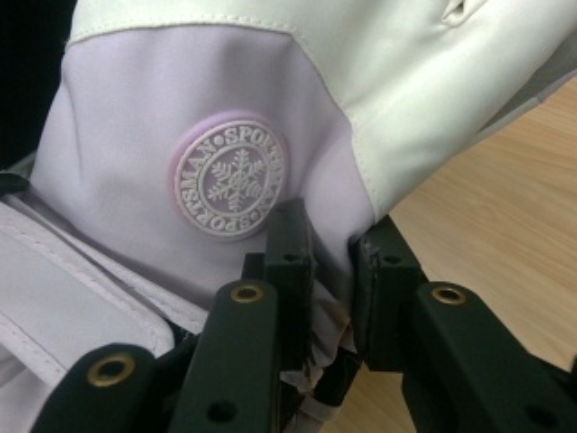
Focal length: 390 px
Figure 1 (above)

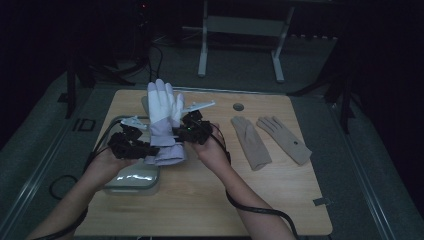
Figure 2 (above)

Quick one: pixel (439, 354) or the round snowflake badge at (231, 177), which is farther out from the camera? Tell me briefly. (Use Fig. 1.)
The round snowflake badge at (231, 177) is further away.

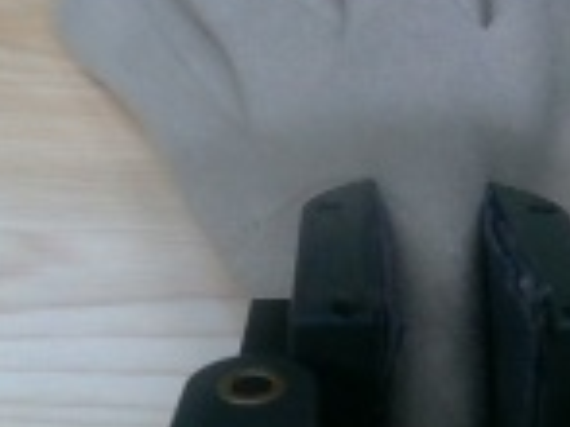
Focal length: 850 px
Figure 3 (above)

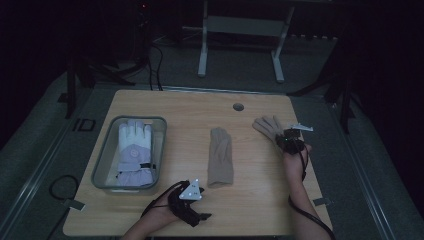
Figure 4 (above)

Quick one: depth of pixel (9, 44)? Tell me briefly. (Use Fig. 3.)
Somewhere near 0.187 metres.

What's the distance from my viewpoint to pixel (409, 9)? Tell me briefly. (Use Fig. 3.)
Somewhere near 0.158 metres.

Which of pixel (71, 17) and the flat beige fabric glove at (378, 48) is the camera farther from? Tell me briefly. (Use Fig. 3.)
Pixel (71, 17) is further away.

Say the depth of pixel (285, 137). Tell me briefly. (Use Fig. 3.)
0.146 metres.

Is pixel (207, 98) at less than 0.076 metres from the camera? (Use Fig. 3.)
No

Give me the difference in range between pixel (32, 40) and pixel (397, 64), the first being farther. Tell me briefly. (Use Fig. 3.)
by 0.038 metres

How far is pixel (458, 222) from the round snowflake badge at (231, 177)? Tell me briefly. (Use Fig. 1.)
Just about 0.241 metres.

